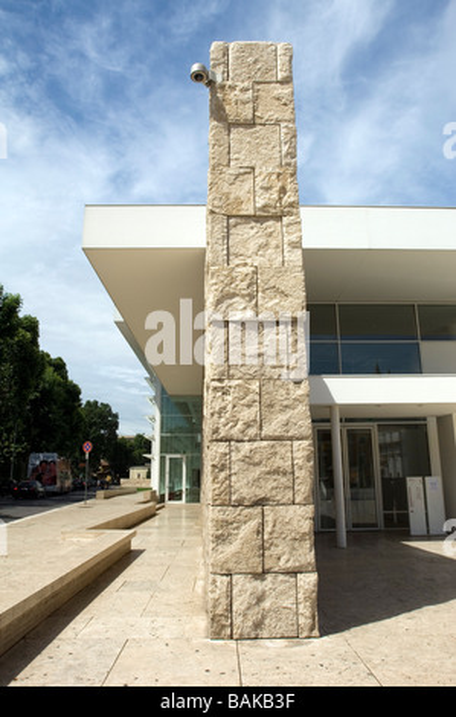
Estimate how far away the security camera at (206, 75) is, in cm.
559.0
